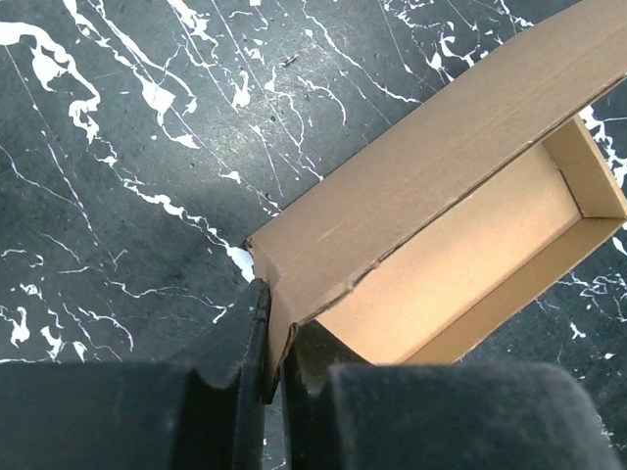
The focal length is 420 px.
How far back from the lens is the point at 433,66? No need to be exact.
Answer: Around 0.27m.
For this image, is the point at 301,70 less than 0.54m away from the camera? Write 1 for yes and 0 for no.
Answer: 1
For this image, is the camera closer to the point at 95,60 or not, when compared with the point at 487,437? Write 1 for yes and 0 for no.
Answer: 0
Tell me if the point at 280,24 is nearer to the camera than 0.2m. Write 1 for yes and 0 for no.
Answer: 0
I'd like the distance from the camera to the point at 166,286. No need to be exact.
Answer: Around 0.25m.
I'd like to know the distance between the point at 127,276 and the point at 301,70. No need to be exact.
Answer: Around 0.16m.
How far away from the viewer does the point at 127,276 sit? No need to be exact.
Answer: Around 0.24m.
